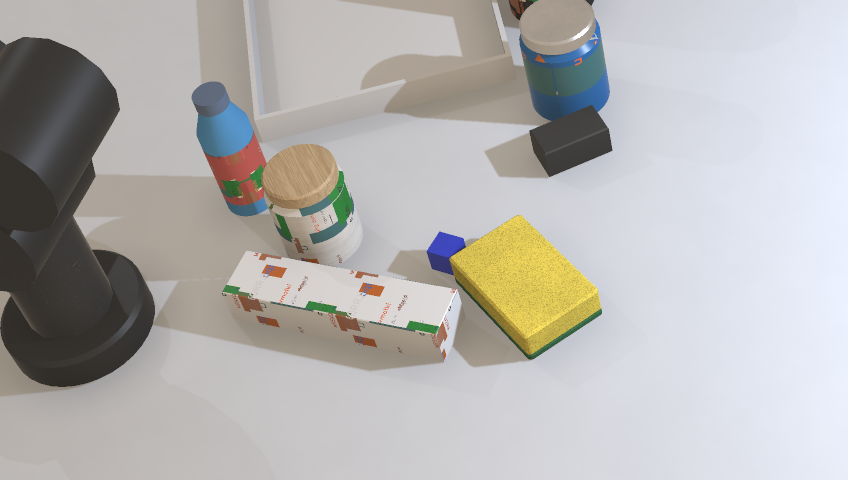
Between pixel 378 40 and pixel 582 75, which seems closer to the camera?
pixel 582 75

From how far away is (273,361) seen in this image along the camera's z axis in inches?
51.02

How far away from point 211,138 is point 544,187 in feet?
0.95

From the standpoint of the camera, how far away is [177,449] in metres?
1.26

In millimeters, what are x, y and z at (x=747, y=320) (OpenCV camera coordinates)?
(253, 63, 1224)

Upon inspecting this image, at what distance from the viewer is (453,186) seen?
1.39 m

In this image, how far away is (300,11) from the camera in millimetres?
1588

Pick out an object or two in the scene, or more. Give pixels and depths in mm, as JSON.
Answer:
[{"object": "cube", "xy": [444, 251], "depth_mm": 1305}, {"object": "box", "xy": [345, 305], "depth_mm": 1271}]

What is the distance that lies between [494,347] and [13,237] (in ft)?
1.26

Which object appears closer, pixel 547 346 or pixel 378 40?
pixel 547 346

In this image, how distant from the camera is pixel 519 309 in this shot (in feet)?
4.06

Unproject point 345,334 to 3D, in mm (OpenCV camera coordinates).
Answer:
(-64, 78, 1284)

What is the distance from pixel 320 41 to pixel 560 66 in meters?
0.30

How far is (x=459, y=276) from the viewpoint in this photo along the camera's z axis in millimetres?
1290

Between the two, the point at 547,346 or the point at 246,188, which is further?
the point at 246,188

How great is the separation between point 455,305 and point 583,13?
288 millimetres

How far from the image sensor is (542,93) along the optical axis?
1.38 metres

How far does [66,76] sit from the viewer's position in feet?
3.75
